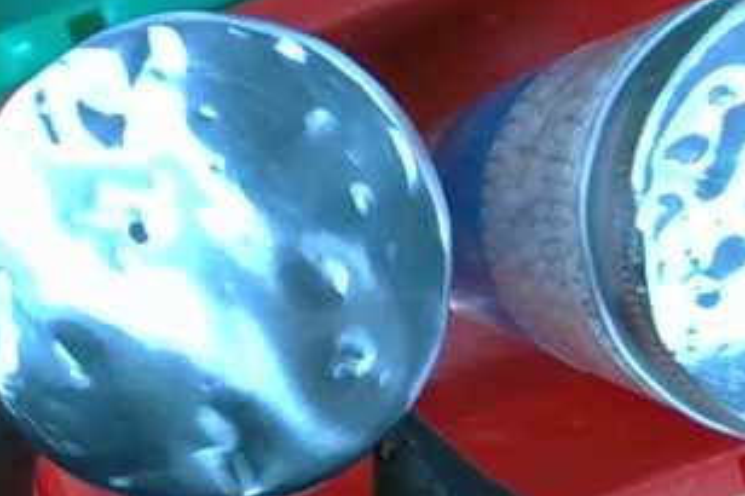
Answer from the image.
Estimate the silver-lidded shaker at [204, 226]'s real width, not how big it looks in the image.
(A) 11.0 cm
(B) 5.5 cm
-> B
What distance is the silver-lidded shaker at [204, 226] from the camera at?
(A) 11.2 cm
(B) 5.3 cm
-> A
